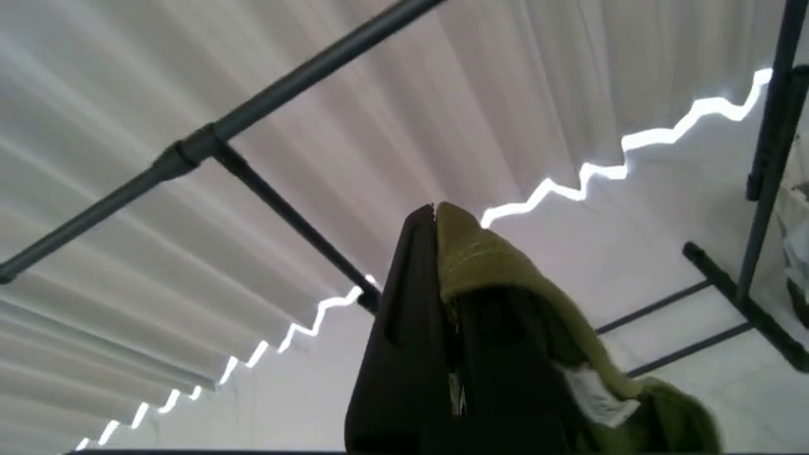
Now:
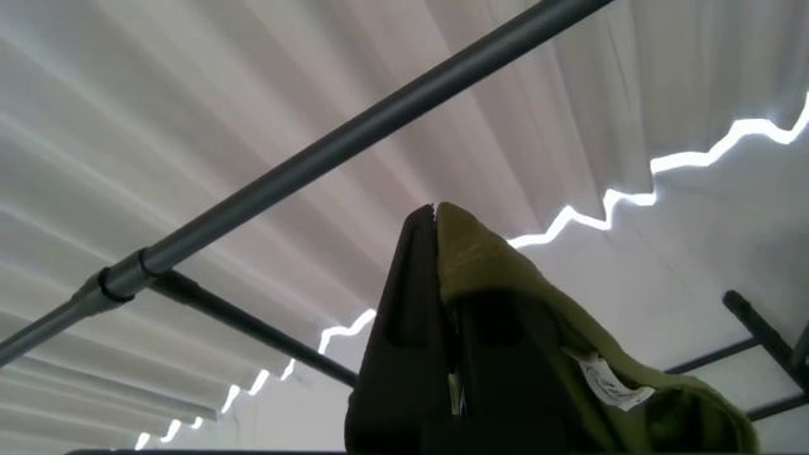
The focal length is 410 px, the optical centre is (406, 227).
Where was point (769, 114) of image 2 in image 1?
[723, 92]
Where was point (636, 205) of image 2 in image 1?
[609, 178]
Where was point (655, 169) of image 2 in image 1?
[626, 146]
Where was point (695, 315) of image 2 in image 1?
[660, 266]
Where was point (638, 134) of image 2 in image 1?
[609, 112]
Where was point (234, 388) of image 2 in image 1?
[233, 360]
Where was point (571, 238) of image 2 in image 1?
[550, 206]
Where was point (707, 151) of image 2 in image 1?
[672, 127]
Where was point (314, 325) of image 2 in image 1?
[311, 296]
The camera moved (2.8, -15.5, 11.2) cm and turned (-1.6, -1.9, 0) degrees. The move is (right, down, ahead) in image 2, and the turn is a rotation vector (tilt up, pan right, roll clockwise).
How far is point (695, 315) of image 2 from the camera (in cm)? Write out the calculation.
Same point in image 1: (660, 266)
Lens distortion: small
With the camera's turn undone = (660, 266) rotated by (1.6, 1.9, 0) degrees = (679, 255)
Shift in y = 255 - 315 = -60 px
Pixels from centre = 255 - 227 = 28 px
Depth = (focal length * move down - pixels from centre * move ahead) / shift = (410 * (-15.5) - 28 * 11.2) / (-60) = (-6355 - 313.6) / (-60) = -6668.6 / (-60) = 111.1 cm
